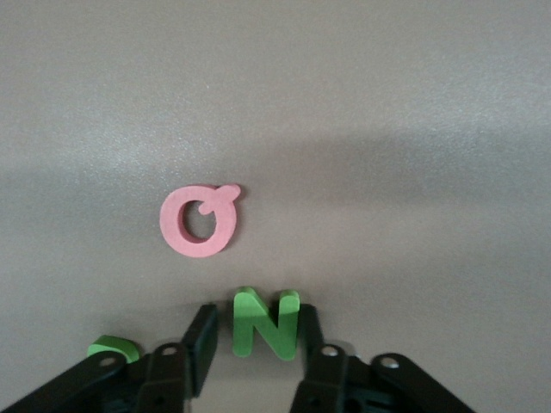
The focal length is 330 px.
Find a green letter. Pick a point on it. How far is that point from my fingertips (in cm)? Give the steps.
Where the fingertips would meet: pixel (257, 336), depth ≈ 16.4 cm
Green letter: pixel (251, 313), depth ≈ 14.9 cm
Forward = object depth - fingertip depth = 14.9 - 16.4 = -1.5 cm
Right of the fingertips ≈ -0.2 cm
Down from the fingertips ≈ -1.6 cm
Distance = √(forward² + right² + down²) = √((-1.5)² + (-0.2)² + (-1.6)²) = 2.2 cm
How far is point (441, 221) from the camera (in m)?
0.147
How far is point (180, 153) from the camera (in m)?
0.149
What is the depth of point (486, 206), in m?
0.144
